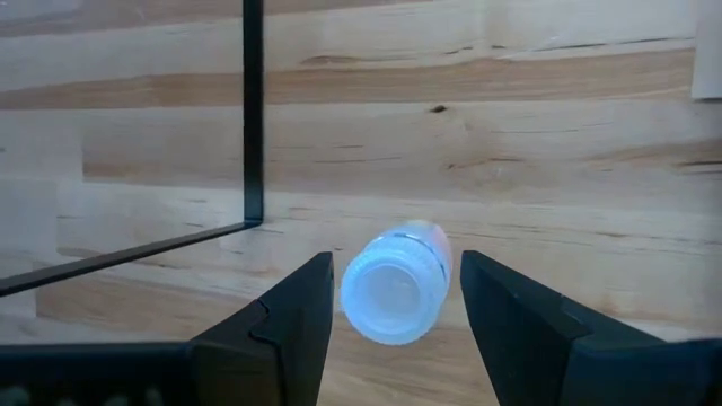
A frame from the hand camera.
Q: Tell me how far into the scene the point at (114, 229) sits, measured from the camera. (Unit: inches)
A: Roughly 8.5 in from the viewpoint.
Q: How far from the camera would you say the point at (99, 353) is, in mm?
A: I'd say 34 mm.
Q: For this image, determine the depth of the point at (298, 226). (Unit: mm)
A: 185 mm, roughly.
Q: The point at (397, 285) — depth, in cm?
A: Looks like 11.2 cm.
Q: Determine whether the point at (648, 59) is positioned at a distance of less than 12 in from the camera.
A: yes
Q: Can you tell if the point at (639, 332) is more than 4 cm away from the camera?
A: yes
